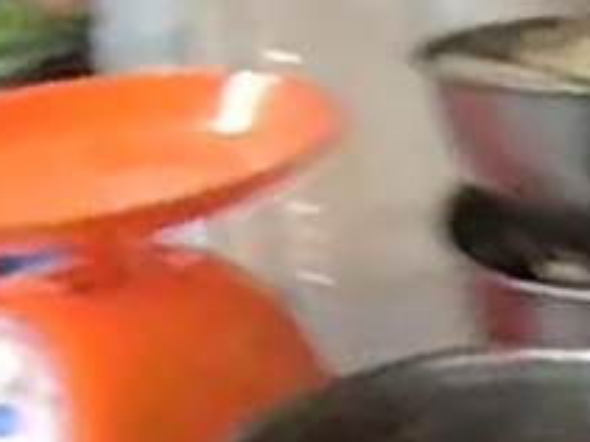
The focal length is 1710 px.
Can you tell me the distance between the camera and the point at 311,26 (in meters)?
0.726

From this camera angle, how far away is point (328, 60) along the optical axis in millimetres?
731

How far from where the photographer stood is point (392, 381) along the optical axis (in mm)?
487

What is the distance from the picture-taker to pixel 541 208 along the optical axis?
54.4cm

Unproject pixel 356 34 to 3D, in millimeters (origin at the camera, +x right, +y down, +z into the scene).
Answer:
(26, -79, 734)

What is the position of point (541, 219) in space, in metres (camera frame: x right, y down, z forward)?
(0.079, -0.001, 0.548)

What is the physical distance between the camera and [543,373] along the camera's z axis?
0.491 meters

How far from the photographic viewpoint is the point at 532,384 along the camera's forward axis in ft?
1.615

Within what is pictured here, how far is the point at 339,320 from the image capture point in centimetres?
70.6

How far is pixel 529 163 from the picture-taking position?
0.532 metres

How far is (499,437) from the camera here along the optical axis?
498mm

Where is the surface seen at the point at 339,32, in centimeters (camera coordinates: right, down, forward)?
(1.9, -8.0, 73.1)
